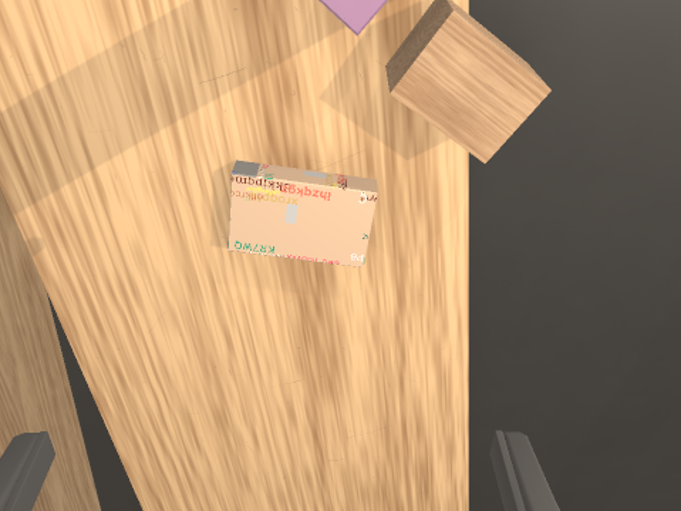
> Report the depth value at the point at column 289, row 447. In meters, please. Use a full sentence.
The distance from the camera to the point at column 289, row 447 comes out to 0.564 m.
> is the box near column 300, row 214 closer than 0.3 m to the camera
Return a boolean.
false
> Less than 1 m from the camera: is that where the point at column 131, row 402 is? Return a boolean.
true
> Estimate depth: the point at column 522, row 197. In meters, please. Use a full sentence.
The image puts the point at column 522, row 197 at a depth of 0.433 m.
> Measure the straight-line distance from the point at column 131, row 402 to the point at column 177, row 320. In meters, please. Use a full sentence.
Measured point to point, the point at column 131, row 402 and the point at column 177, row 320 are 0.102 m apart.
